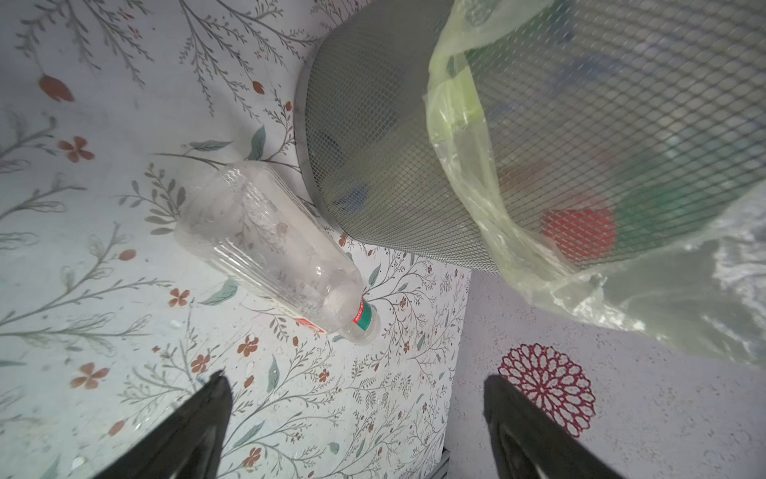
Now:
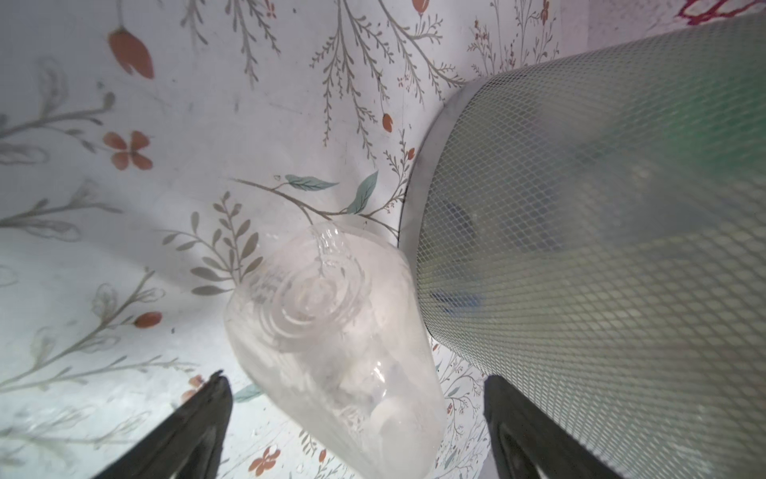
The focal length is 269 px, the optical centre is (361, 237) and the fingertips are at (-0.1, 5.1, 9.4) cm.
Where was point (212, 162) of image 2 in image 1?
[133, 145]
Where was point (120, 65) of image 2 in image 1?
[51, 98]
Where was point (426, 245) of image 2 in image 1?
[318, 168]
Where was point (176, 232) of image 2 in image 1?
[125, 196]
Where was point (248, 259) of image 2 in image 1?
[182, 206]
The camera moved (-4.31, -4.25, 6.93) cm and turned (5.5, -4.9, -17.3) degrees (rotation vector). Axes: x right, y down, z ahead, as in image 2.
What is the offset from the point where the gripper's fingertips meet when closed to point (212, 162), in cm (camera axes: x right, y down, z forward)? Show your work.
Match in image 1: (133, 145)
Lens distortion: small, but non-square pixels can throw off triangulation
Depth ≈ 10.1 cm
Right of the camera = (x - centre x) * depth / focal length = (212 - 361) * 10.1 / 269 = -5.6 cm
Down from the camera = (y - centre y) * depth / focal length = (162 - 237) * 10.1 / 269 = -2.8 cm
Offset = (right, down, depth) - fingertips = (-5.6, -2.8, 10.1) - (-0.1, 5.1, 9.4) = (-5.5, -7.9, 0.7) cm
Between the fingers? no
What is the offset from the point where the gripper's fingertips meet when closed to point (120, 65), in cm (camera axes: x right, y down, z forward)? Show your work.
Match in image 1: (51, 98)
Lens distortion: small, but non-square pixels can throw off triangulation
Depth ≈ 8.0 cm
Right of the camera ≈ -7.1 cm
Down from the camera ≈ -4.8 cm
Offset = (right, down, depth) - fingertips = (-7.1, -4.8, 8.0) - (-0.1, 5.1, 9.4) = (-7.0, -9.9, -1.4) cm
Between the fingers? no
